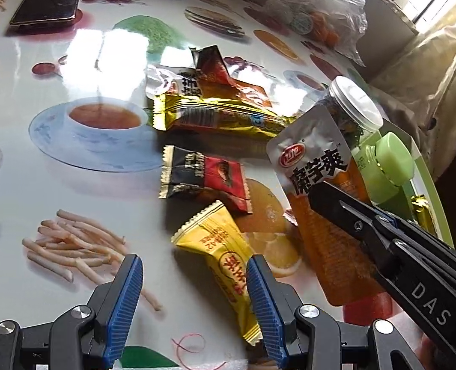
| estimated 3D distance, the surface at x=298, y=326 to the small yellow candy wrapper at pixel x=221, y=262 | 0.067 m |
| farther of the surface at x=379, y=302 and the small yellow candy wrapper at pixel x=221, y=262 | the surface at x=379, y=302 |
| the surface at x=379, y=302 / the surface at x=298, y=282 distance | 0.109 m |
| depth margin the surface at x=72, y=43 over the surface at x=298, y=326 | 0.118 m |
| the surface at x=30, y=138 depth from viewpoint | 0.135 m |
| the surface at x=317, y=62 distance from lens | 0.417 m |
